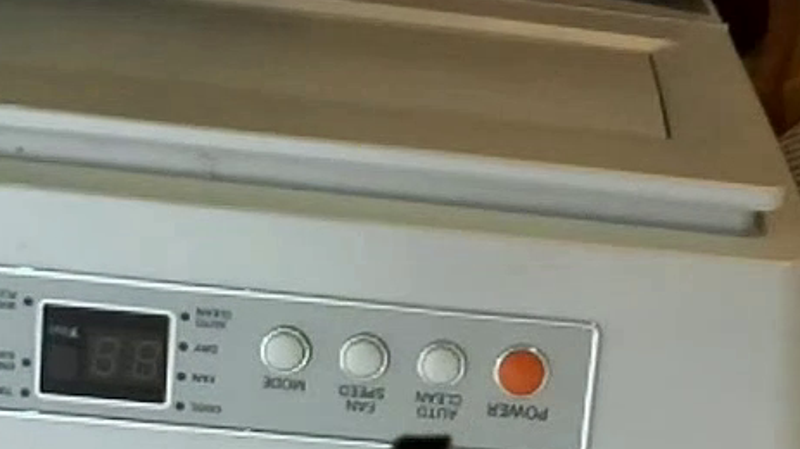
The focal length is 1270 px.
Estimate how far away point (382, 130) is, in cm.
42.1
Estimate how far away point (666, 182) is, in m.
0.421
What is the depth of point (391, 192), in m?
0.420
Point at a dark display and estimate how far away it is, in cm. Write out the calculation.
Location: (104, 353)
Edge pixels: (40, 349), (167, 360)
Size in the image = √((167 - 40)² + (360 - 349)²) = 127 px
Real size ≈ 4.0 cm
Depth = focal length × real size / size in the image = 1270 × 4.0 / 127 = 40.0 cm
